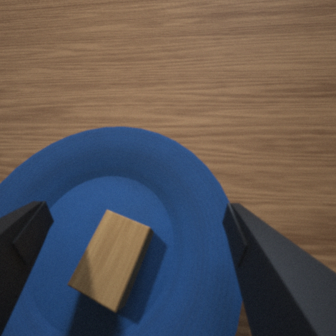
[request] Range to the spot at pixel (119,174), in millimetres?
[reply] 121 mm
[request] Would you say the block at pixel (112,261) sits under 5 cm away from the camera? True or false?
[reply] false
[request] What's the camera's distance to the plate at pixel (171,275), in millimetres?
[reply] 94 mm
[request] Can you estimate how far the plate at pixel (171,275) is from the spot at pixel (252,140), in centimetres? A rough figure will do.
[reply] 10 cm
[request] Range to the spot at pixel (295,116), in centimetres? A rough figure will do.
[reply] 14 cm
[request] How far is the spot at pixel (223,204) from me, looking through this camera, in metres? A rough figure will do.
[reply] 0.10 m
